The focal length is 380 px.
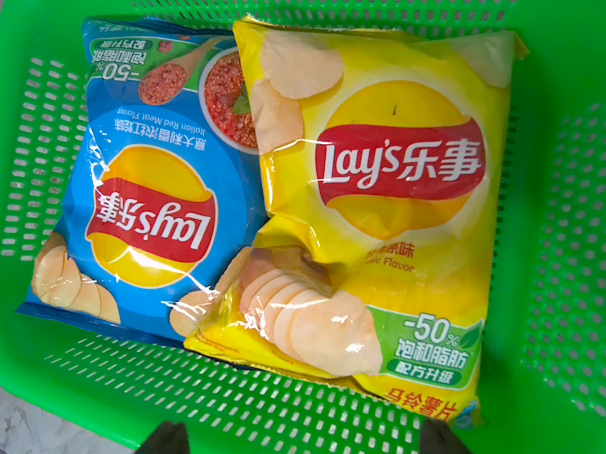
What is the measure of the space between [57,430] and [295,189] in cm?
32.5

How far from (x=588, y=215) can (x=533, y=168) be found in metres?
0.054

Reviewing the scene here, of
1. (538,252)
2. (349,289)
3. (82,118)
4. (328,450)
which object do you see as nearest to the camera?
(349,289)

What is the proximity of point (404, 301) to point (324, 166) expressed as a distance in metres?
0.071

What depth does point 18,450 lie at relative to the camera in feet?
1.167

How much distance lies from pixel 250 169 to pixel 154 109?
0.208ft

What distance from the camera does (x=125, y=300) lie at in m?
0.232

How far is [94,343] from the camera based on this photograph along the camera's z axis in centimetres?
25.7

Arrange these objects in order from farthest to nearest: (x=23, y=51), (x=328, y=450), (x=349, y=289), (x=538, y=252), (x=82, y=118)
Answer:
(x=82, y=118) → (x=23, y=51) → (x=538, y=252) → (x=328, y=450) → (x=349, y=289)

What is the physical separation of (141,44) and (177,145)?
0.066 m

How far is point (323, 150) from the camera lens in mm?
187

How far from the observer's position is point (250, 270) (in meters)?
0.197

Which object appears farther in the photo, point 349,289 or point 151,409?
point 151,409

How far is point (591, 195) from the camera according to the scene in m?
0.177

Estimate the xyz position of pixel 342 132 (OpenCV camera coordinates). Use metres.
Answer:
(0.019, -0.043, 0.184)

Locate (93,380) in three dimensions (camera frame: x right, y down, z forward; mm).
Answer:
(-125, 85, 226)

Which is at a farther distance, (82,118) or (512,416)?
(82,118)

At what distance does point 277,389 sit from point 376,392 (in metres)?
0.063

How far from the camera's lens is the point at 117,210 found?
8.82 inches

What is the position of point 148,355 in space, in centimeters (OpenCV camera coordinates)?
(-10.3, 8.0, 25.3)

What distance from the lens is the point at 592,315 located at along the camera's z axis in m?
0.164

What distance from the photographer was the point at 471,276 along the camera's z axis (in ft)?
0.570
